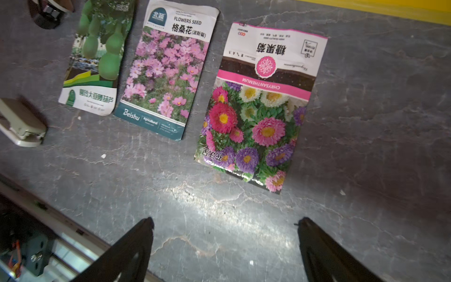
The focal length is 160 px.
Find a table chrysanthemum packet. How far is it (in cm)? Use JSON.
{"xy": [261, 109], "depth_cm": 18.9}
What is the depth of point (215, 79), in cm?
20.2
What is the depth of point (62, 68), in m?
0.278
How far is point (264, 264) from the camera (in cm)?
18.3
